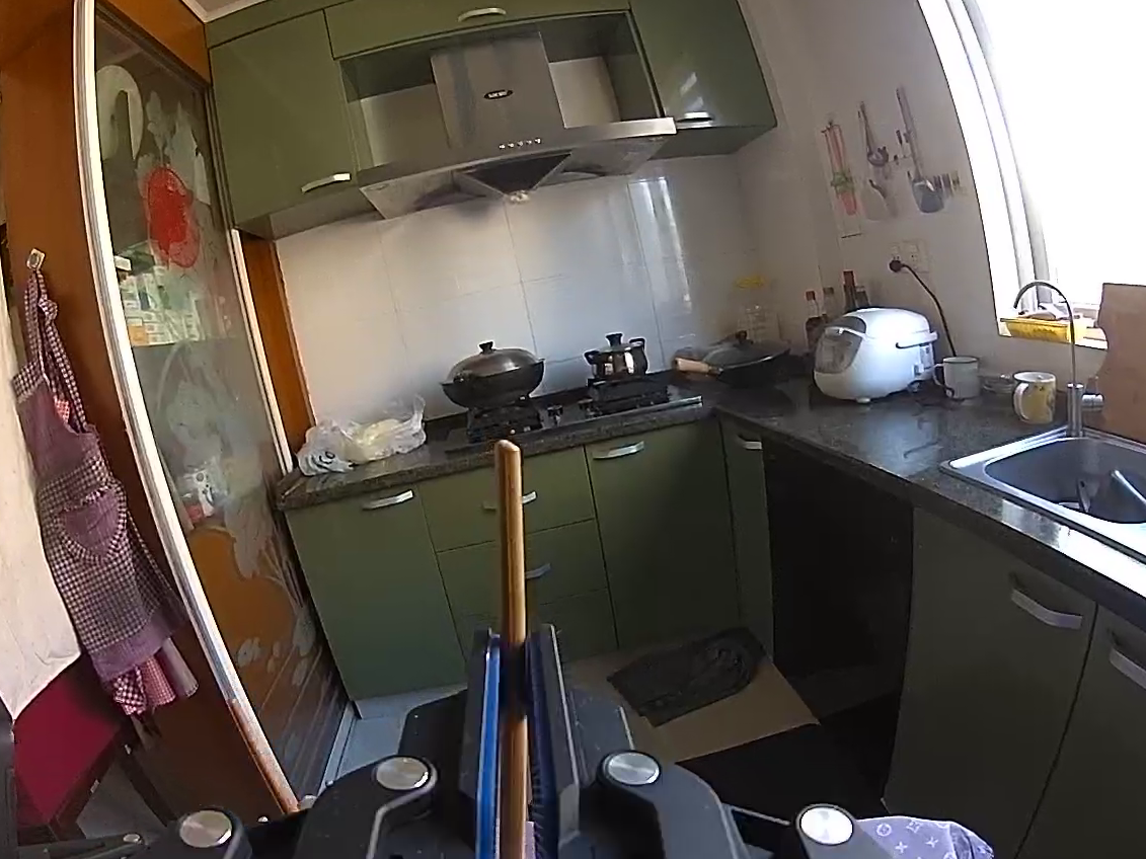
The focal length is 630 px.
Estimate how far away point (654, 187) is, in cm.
200.6
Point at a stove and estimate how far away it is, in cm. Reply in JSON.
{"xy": [606, 391], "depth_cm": 193.2}
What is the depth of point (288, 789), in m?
1.327
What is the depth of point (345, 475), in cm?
179.4
